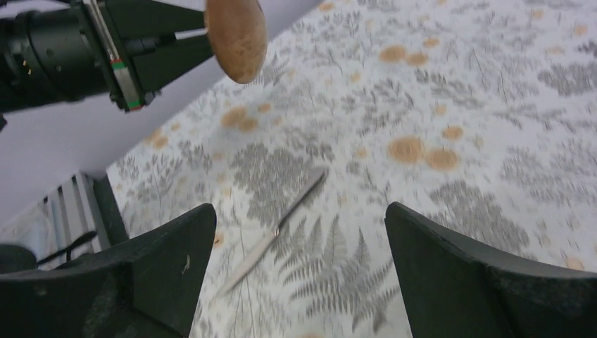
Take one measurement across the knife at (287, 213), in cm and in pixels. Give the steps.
True size: about 18.4 cm
Endpoints: (222, 295), (324, 167)
Size in pixels = sqrt((324 - 222)^2 + (295 - 167)^2) = 164 px
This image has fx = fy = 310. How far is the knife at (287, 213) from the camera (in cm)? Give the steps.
Depth = focal length * true size / size in pixels = 310 * 18.4 / 164 = 34.8 cm
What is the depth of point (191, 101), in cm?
60.2
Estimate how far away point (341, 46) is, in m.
0.51
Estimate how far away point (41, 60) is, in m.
0.18
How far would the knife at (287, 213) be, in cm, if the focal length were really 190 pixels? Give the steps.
Depth = focal length * true size / size in pixels = 190 * 18.4 / 164 = 21.3 cm
